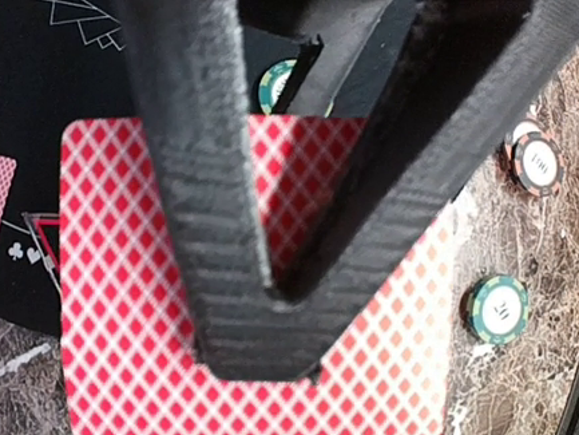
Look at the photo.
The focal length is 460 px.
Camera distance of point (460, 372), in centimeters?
24.5 cm

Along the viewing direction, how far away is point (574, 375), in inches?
10.1 in

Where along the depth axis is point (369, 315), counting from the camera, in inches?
2.7 in

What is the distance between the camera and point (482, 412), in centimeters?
24.5 cm

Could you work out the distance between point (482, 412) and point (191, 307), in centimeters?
25.0 cm

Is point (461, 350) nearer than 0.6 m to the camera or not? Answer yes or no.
yes

